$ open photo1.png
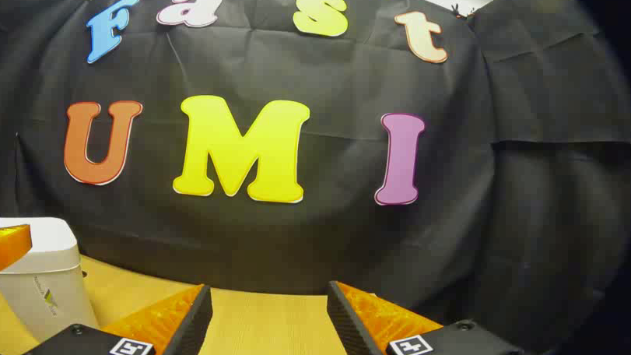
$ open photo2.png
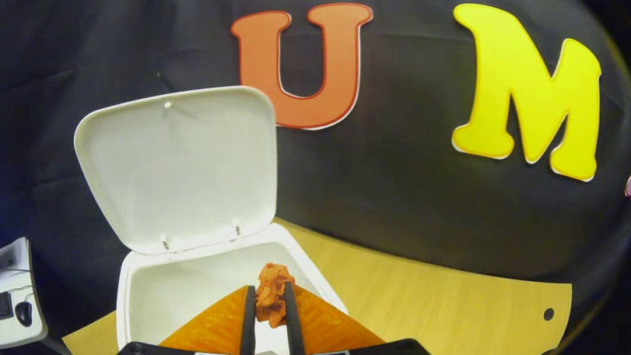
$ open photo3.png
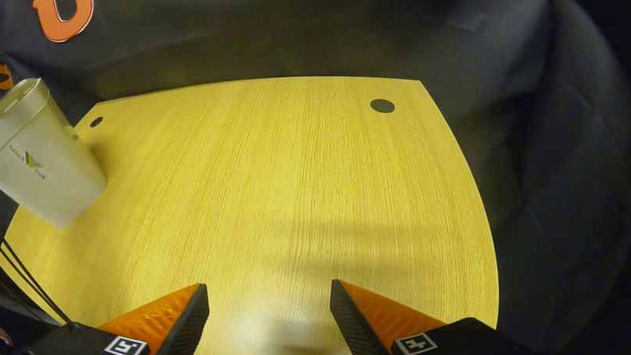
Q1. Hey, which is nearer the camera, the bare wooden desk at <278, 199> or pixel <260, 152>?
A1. bare wooden desk at <278, 199>

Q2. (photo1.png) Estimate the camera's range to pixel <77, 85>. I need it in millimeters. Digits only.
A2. 523

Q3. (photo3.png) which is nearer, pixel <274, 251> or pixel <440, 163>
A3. pixel <274, 251>

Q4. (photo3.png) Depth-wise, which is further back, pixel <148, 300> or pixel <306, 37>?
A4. pixel <306, 37>

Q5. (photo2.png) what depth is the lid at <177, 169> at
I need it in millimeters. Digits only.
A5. 215

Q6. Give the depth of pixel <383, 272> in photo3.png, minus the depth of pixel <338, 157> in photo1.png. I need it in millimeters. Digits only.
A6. -403

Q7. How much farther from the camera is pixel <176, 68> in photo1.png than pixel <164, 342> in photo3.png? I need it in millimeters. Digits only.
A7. 550

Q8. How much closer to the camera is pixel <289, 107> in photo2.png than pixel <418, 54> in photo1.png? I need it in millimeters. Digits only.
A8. 242

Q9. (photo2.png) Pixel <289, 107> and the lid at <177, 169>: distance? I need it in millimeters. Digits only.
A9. 369

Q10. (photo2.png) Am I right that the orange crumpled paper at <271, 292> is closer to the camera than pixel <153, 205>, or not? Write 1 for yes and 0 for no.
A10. 1

